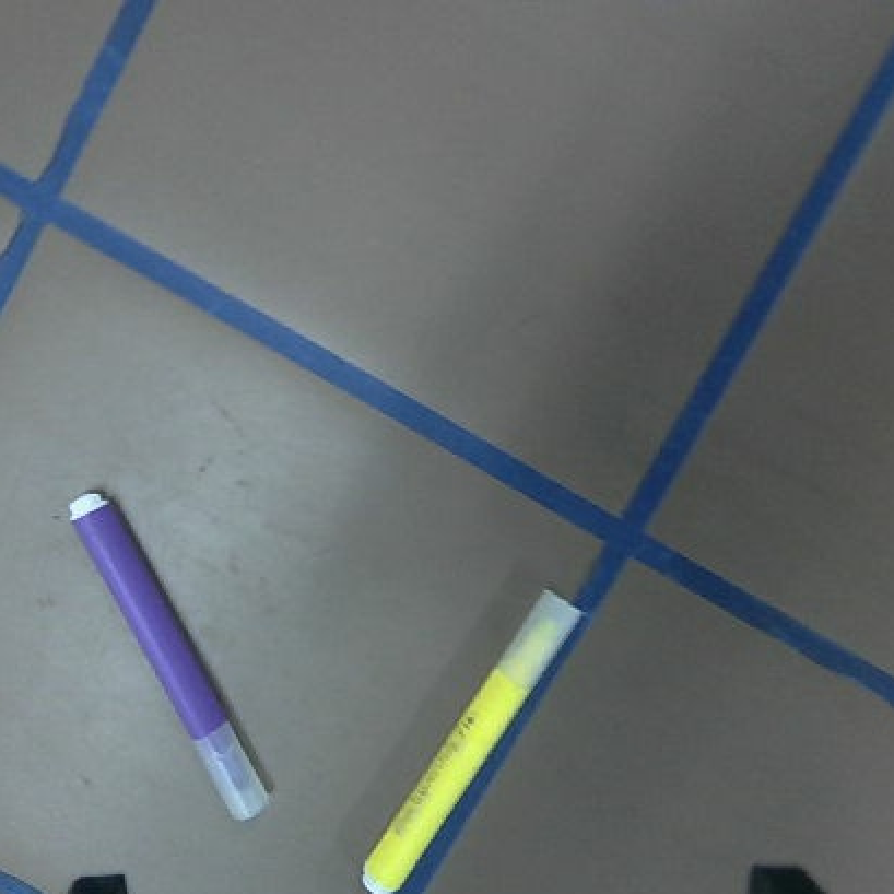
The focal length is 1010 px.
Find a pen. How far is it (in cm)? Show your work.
Location: (97, 519)
Edges: (83, 494), (257, 813)
Size in pixels = √((257 − 83)² + (813 − 494)²) = 363 px
True size ≈ 13.5 cm
Distance from the camera = focal length × true size / size in pixels = 1010 × 13.5 / 363 = 37.6 cm
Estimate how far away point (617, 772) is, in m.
0.387
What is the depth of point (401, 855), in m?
0.378
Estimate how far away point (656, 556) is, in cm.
37.5
